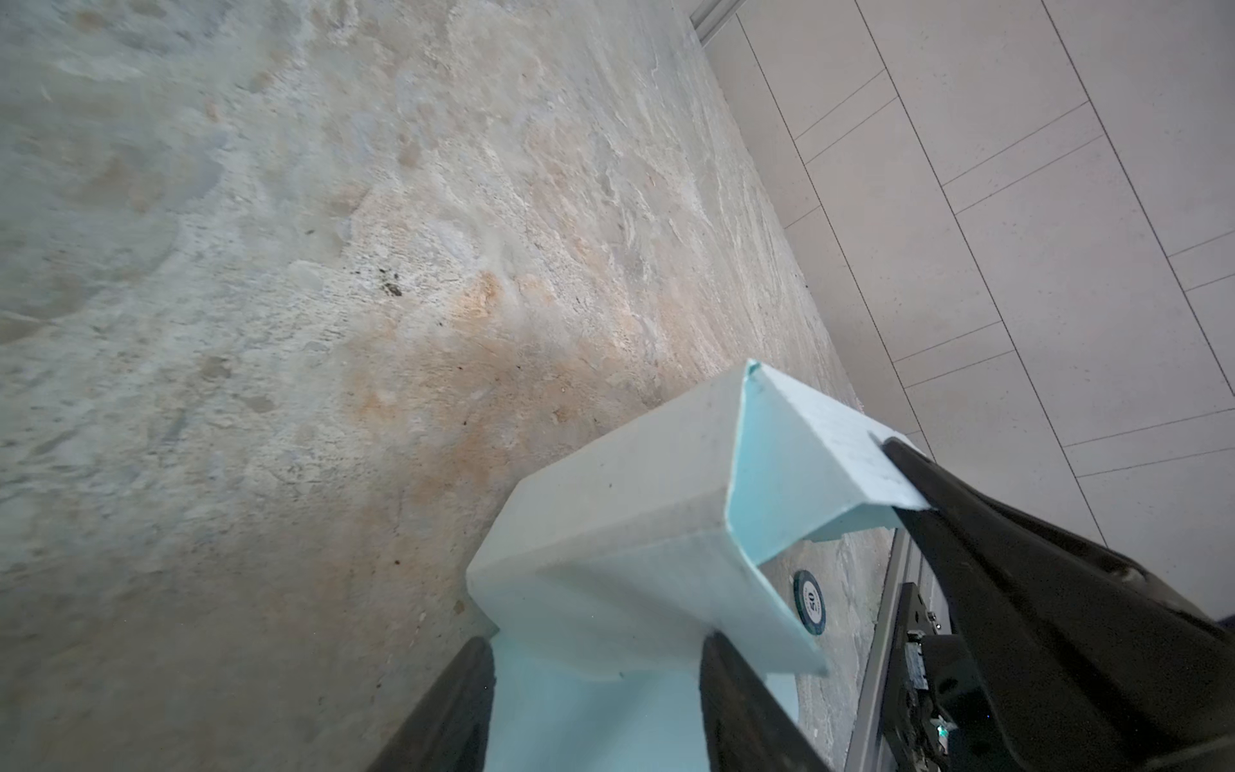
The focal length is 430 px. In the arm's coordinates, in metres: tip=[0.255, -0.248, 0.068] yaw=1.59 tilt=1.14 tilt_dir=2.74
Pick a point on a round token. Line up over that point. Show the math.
Round token: pixel (808, 603)
Spot straight below the gripper: (456, 665)
Error right in the picture ≈ 0.261 m
Error up in the picture ≈ 0.034 m
Picture right, in the arm's axes = (cos(yaw), sin(yaw)) = (cos(1.59), sin(1.59)) = (-0.019, 1.000)
Picture up, in the arm's axes = (-sin(yaw), cos(yaw)) = (-1.000, -0.019)
Move = error right * picture right + error up * picture up = 0.261 * (-0.019, 1.000) + 0.034 * (-1.000, -0.019) = (-0.039, 0.260) m
New position = tip + move = (0.255, -0.248) + (-0.039, 0.260) = (0.216, 0.012) m
Length of the move = sqrt((-0.039)^2 + 0.260^2) = 0.263 m
Lined up to begin with (within 0.02 m)? 0.263 >= 0.02, so no
